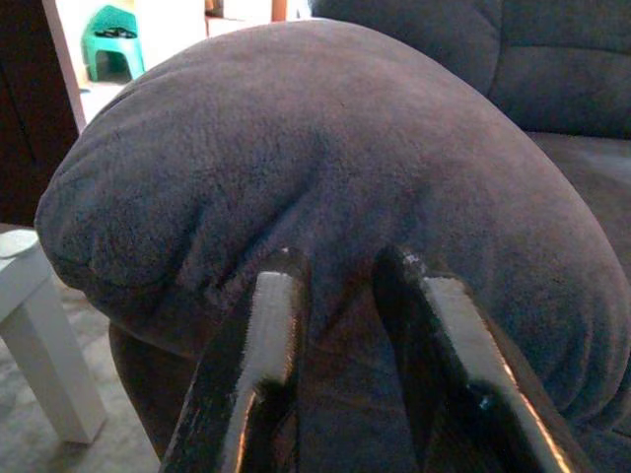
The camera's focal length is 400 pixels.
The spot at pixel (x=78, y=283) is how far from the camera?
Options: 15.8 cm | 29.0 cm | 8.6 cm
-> 15.8 cm
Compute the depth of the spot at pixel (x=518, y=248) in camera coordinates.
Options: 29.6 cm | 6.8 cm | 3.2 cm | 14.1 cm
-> 14.1 cm
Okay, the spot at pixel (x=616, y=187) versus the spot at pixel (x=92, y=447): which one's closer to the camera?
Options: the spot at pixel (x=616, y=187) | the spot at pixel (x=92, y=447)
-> the spot at pixel (x=616, y=187)
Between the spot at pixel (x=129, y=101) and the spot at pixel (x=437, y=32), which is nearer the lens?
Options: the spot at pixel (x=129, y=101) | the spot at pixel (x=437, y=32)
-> the spot at pixel (x=129, y=101)
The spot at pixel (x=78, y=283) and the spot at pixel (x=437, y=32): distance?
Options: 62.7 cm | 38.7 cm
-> 62.7 cm
